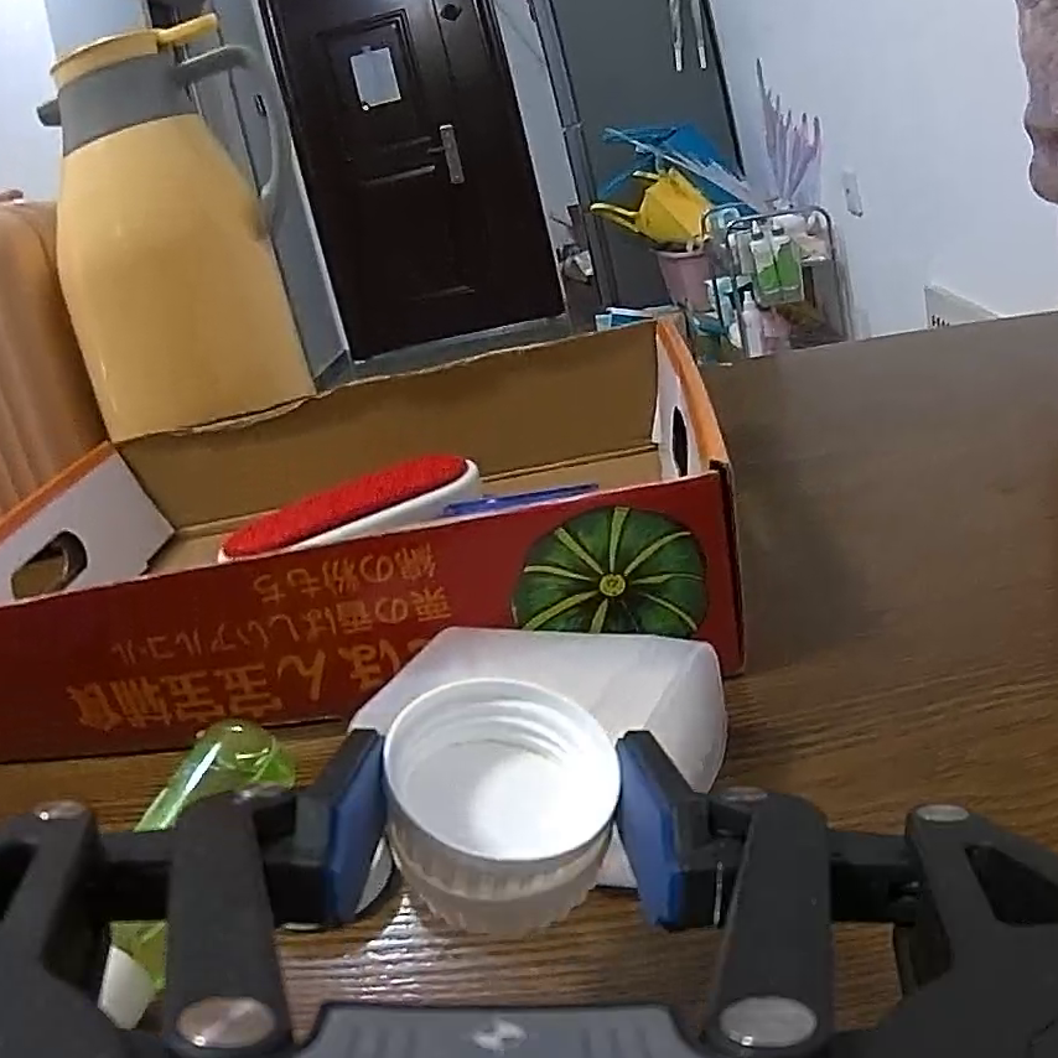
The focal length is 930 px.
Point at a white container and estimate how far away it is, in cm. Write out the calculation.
Location: (502, 773)
Endpoints: (501, 679), (501, 934)
Size in the image = 934 - 679 = 255 px
True size ≈ 3.8 cm
Distance from the camera = focal length · true size / size in the image = 930 · 3.8 / 255 = 13.9 cm
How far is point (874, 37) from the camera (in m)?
1.320
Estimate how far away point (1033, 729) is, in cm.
22.3
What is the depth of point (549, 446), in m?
0.488
